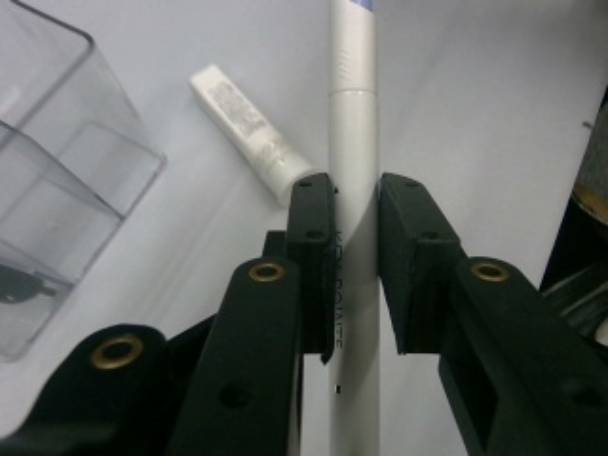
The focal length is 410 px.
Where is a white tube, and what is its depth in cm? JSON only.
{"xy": [278, 162], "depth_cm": 20.4}
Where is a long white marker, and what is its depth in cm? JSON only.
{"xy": [352, 31], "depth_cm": 8.9}
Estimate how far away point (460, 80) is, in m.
0.253
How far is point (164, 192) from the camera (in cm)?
22.3
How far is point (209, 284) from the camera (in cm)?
20.7
